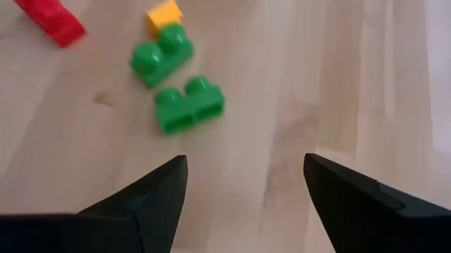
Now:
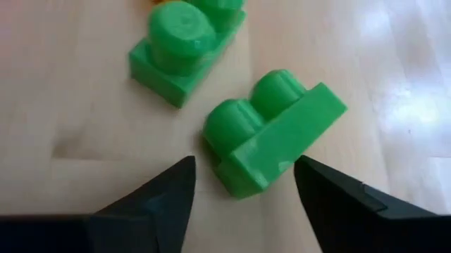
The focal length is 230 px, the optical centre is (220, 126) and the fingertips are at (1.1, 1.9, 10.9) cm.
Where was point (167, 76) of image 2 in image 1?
[144, 75]
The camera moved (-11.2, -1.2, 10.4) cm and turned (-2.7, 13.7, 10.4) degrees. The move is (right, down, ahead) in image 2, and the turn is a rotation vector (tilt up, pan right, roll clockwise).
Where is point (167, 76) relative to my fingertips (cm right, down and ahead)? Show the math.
Match in image 1: (144, 75)
Lens distortion: small
Without the rotation = (144, 75) rotated by (2.7, -13.7, -10.4) degrees = (65, 78)
Disparity in x = 65 - 167 = -102 px
Pixels from centre = 65 - 220 = -155 px
Depth = (focal length * move right - pixels from centre * move ahead) / disparity = (230 * (-11.2) - (-155) * 10.4) / (-102) = (-2576 - (-1612)) / (-102) = -964 / (-102) = 9.5 cm
Right of the camera = (x - centre x) * depth / focal length = (167 - 220) * 9.5 / 230 = -2.2 cm
Down from the camera = (y - centre y) * depth / focal length = (76 - 126) * 9.5 / 230 = -2.1 cm
From the fingertips = (right, down, depth) - fingertips = (-2.2, -2.1, 9.5) - (1.1, 1.9, 10.9) = (-3.3, -4.0, -1.4) cm
Between the fingers? no
